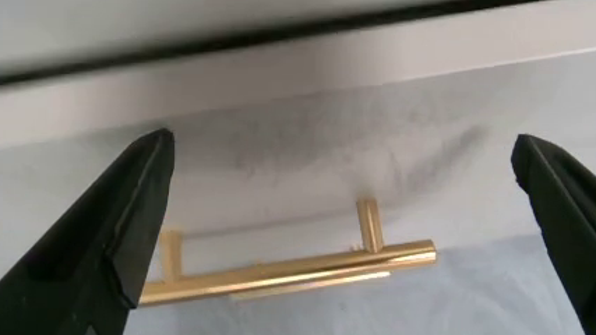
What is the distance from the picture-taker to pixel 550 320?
0.60 m

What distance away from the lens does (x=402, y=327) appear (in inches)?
24.78

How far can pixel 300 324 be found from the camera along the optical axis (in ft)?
2.14

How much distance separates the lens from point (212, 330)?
2.213 feet

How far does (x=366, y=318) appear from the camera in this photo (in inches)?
24.95

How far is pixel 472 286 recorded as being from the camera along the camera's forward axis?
629 millimetres

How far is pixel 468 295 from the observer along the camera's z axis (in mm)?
628

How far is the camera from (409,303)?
2.092 ft

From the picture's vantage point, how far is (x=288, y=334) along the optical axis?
652mm
